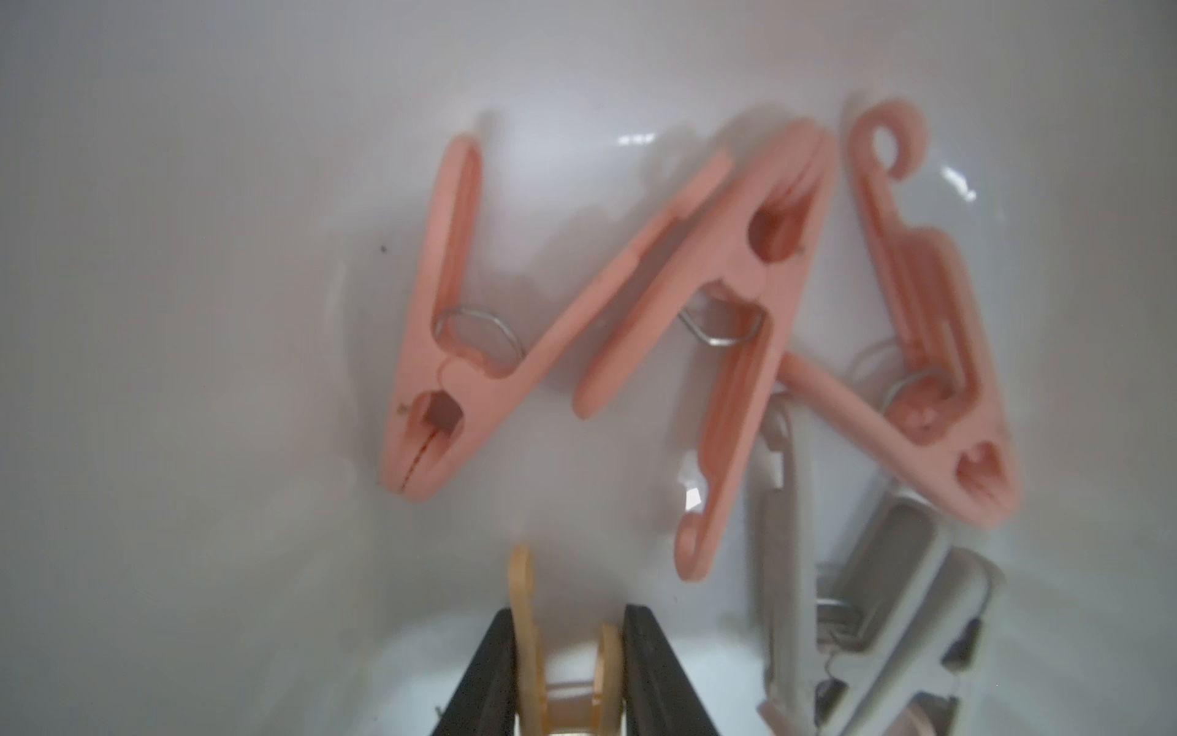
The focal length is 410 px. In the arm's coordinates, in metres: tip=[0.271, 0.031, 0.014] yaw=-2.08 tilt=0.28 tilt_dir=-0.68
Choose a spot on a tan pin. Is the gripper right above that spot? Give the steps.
Tan pin: at (528, 644)
Where the gripper would land: (573, 625)
Gap right in the image ≈ -0.009 m
Gap up in the image ≈ 0.002 m
Image right, in the arm's axes = (cos(yaw), sin(yaw)) = (cos(-2.08), sin(-2.08)) = (-0.487, -0.873)
Image up, in the arm's axes = (-sin(yaw), cos(yaw)) = (0.873, -0.487)
Move = gap right × image right + gap up × image up = -0.009 × (-0.487, -0.873) + 0.002 × (0.873, -0.487) = (0.006, 0.007) m
Goal = tip + move = (0.271, 0.031) + (0.006, 0.007) = (0.277, 0.038) m
Distance to move = √(0.006² + 0.007²) = 0.009 m
Lined up (within 0.02 m)? 0.009 < 0.02, so yes
